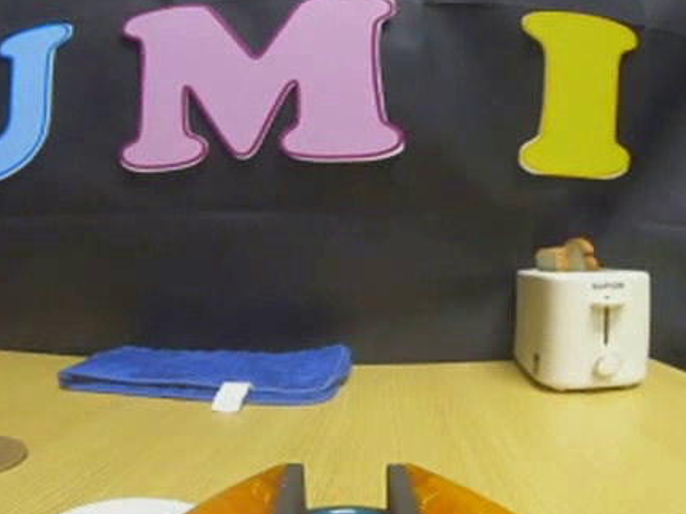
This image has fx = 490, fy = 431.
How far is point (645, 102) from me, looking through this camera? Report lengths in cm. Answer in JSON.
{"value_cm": 55.7}
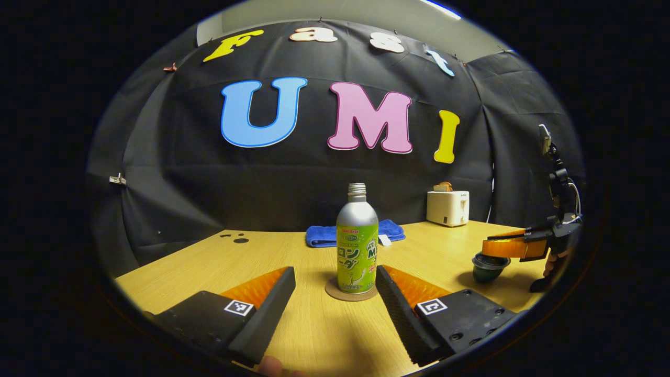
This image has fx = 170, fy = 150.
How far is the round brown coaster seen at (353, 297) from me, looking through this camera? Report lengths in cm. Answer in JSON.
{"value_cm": 22.0}
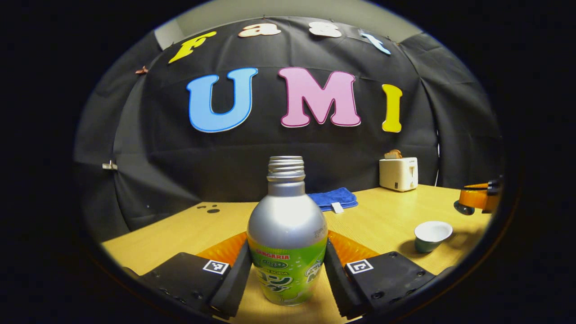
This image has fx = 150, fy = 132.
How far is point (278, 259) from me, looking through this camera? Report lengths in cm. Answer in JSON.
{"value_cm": 8.2}
